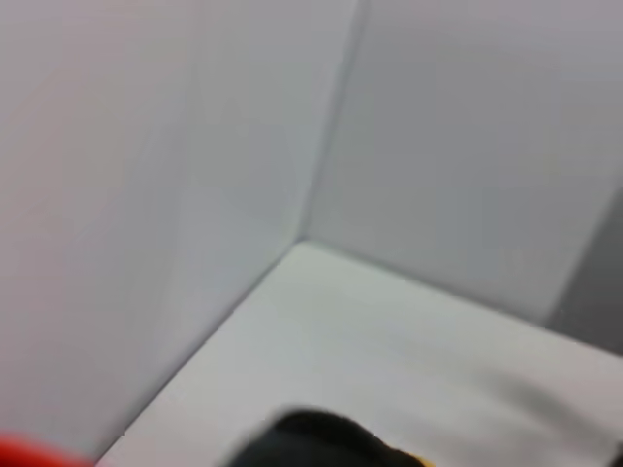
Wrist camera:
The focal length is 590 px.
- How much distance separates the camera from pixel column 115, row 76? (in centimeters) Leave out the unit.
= 36
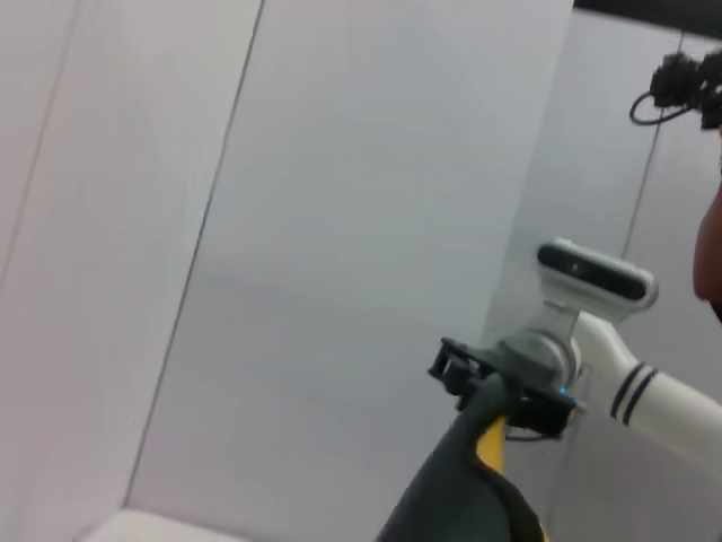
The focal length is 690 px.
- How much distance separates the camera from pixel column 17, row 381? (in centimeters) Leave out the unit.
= 56
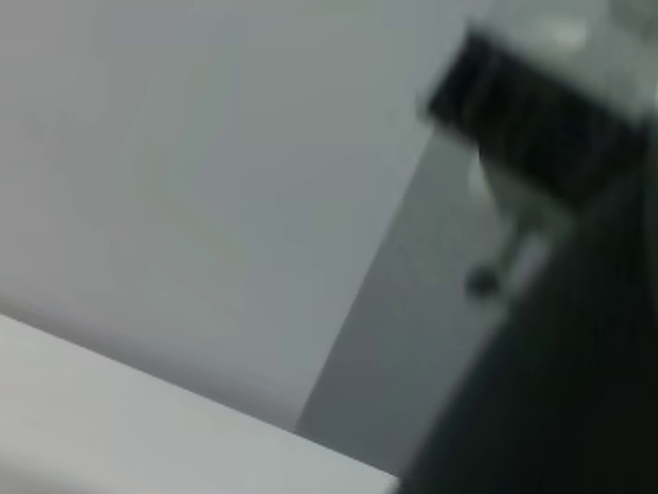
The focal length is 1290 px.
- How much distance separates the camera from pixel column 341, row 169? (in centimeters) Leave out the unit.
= 86
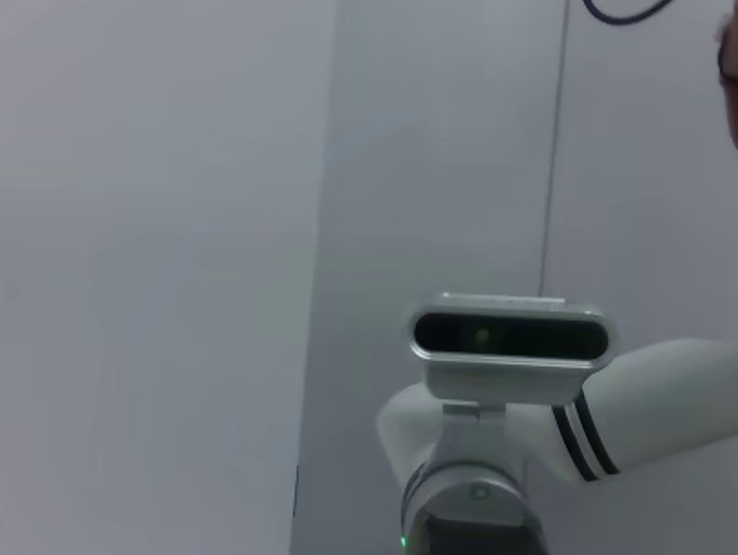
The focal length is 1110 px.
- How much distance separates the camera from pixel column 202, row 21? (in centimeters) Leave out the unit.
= 86
